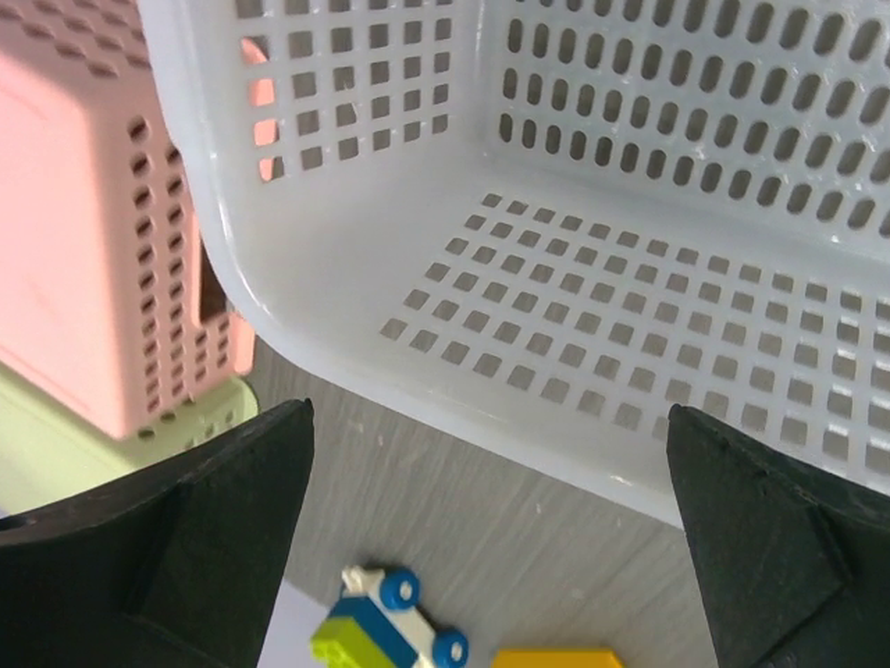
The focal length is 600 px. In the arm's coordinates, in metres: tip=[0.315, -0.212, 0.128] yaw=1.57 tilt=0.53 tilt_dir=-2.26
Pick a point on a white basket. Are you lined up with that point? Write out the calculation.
White basket: at (611, 209)
Going straight down, the gripper lands at: (528, 357)
Offset right in the picture ≈ 0.002 m
Offset up in the picture ≈ 0.021 m
Picture right, in the arm's axes = (cos(yaw), sin(yaw)) = (cos(1.57), sin(1.57)) = (0.001, 1.000)
Picture up, in the arm's axes = (-sin(yaw), cos(yaw)) = (-1.000, 0.001)
Move = offset right × picture right + offset up × picture up = 0.002 × (0.001, 1.000) + 0.021 × (-1.000, 0.001) = (-0.021, 0.002) m
Goal = tip + move = (0.315, -0.212) + (-0.021, 0.002) = (0.294, -0.210) m
Distance to move = √((-0.021)² + 0.002²) = 0.021 m
Lined up (within 0.02 m)? 0.021 ≥ 0.02, so no
